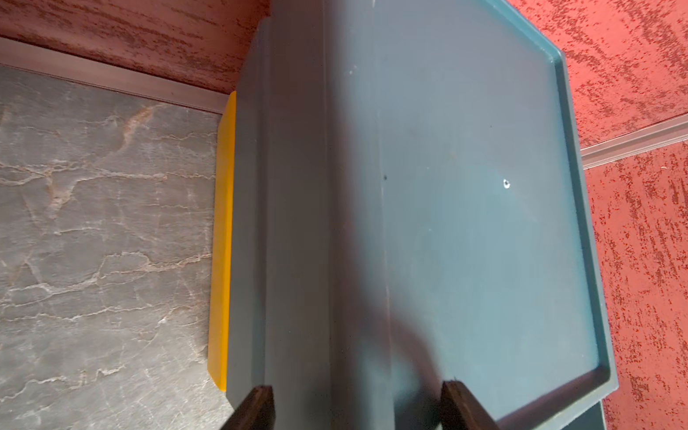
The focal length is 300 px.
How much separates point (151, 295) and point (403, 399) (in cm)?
23.2

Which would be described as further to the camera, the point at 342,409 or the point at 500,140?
the point at 500,140

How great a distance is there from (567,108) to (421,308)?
0.581 ft

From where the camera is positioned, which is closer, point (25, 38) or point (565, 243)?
point (565, 243)

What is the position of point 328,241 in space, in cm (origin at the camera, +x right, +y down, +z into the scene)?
(-0.4, 0.8, 8.7)

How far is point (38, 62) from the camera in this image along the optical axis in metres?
0.24

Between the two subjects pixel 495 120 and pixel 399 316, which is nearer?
pixel 399 316

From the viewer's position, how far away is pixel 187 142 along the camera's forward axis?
28.0cm

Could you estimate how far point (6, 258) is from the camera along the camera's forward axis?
206mm

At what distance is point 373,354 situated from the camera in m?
0.08

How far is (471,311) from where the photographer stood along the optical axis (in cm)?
11.0

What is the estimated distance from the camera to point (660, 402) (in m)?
0.48

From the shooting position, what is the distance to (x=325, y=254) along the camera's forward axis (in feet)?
0.29

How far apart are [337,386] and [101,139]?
0.897ft

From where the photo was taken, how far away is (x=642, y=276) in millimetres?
510

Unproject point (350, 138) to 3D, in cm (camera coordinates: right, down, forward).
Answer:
(0.2, -2.1, 8.9)

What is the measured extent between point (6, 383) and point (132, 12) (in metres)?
0.25

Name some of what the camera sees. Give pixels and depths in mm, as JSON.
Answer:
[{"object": "drawer", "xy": [463, 196], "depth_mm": 120}]
